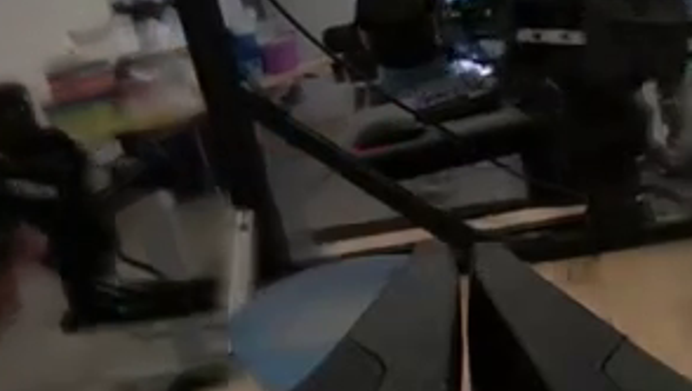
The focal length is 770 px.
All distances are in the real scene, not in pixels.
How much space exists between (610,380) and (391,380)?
0.019 metres

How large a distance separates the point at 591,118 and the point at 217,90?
0.368 m

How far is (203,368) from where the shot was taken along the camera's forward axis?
68.1cm

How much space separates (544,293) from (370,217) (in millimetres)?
785

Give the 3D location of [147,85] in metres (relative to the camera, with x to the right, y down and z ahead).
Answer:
(-0.719, -0.400, 2.782)

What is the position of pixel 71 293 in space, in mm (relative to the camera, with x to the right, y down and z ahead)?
(-310, 110, 889)

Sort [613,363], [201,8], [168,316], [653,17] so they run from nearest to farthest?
[613,363]
[653,17]
[201,8]
[168,316]

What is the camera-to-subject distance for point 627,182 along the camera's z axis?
28.01 inches

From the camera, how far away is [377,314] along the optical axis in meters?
0.080

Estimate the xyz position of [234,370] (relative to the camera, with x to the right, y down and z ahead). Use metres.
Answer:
(-0.096, 0.151, 0.677)

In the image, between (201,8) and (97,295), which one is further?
(97,295)

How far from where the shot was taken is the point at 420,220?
77.3cm

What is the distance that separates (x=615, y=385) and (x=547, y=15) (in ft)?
1.778

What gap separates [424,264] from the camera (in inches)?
3.76

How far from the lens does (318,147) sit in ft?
2.595

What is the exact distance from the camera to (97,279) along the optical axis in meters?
0.884

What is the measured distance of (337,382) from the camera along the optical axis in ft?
0.221

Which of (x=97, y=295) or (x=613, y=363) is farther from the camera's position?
(x=97, y=295)

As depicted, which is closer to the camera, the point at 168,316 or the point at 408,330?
the point at 408,330

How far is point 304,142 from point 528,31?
0.982 feet

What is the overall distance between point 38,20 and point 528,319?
4863 mm

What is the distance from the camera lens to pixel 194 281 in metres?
0.871

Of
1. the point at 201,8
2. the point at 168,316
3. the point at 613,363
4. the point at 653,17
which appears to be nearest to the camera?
the point at 613,363
